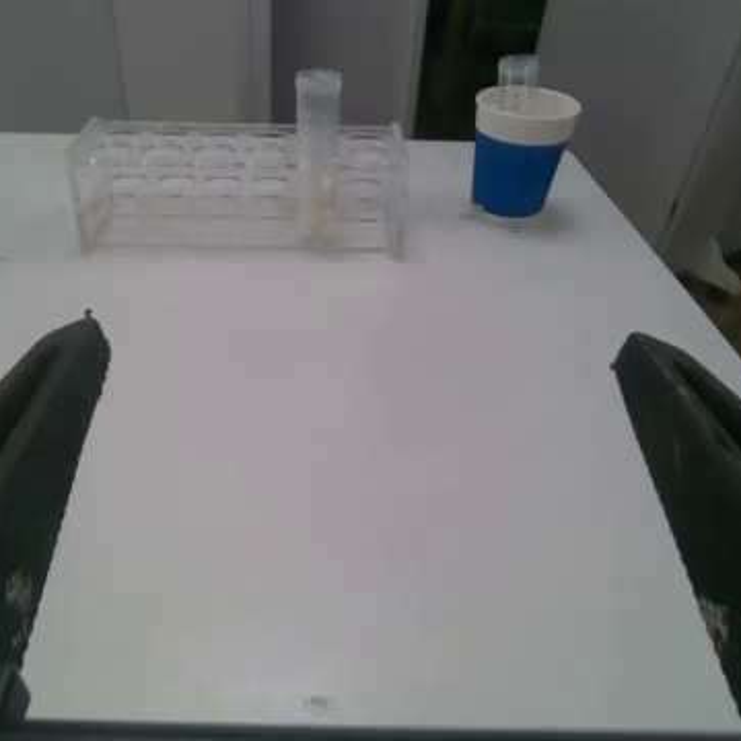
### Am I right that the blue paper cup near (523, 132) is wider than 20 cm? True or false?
False.

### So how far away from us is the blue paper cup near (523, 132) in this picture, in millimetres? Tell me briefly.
From the lens, the blue paper cup near (523, 132) is about 490 mm away.

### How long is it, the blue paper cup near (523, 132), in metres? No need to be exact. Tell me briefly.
End to end, the blue paper cup near (523, 132) spans about 0.10 m.

